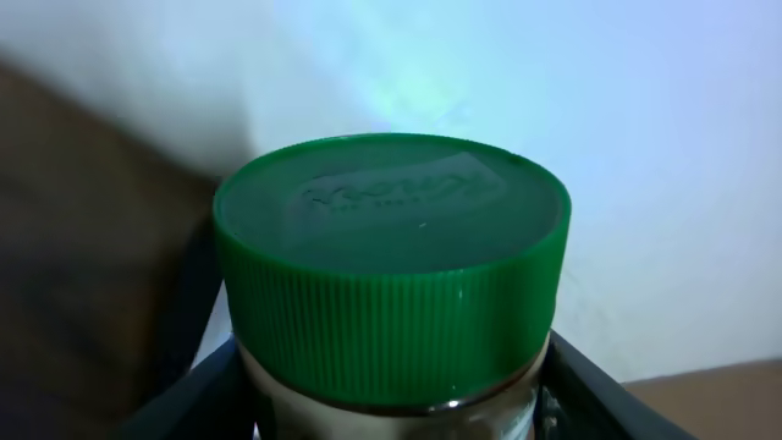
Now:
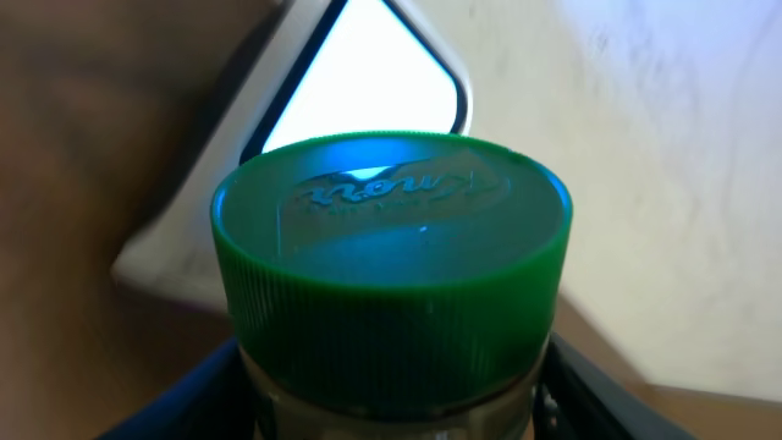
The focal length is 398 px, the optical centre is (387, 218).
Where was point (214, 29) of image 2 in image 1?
[157, 218]
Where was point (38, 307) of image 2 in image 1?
out of view
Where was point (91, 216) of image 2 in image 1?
[88, 404]
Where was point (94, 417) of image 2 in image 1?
out of view
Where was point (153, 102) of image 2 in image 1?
[122, 291]
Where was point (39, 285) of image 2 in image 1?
out of view
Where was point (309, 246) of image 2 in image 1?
on the gripper
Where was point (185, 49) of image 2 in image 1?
[138, 241]
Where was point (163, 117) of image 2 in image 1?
[131, 302]
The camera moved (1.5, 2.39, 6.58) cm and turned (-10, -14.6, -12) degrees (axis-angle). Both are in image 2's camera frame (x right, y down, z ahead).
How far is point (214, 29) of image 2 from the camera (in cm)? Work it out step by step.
In image 1: (157, 218)
Lens distortion: small
With the camera's turn undone = (157, 218) rotated by (10, 14.6, 12) degrees = (284, 117)
Disparity in y = 117 − 29 = 88 px
Pixels from centre = 117 − 218 = -101 px
Depth = (focal length × move down − pixels from centre × move ahead) / disparity = (398 × 2.39 − (-101) × 6.58) / 88 = (951.22 − (-664.58)) / 88 = 1615.8 / 88 = 18.4 cm
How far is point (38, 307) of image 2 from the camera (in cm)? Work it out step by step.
In image 1: out of view, so can't triangulate
Depth ≈ 12.9 cm
